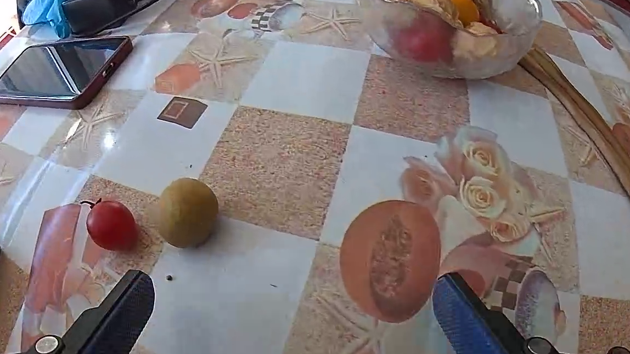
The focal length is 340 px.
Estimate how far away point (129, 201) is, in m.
0.152
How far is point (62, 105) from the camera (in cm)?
19.9
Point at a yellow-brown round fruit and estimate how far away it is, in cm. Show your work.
Position in the image: (186, 206)
Endpoints: (177, 247), (195, 179)
Size in pixels = sqrt((195 - 177)^2 + (247 - 179)^2) = 70 px
Actual size ≈ 2.8 cm
Depth = focal length * actual size / size in pixels = 340 * 2.8 / 70 = 13.6 cm
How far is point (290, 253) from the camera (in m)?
0.133
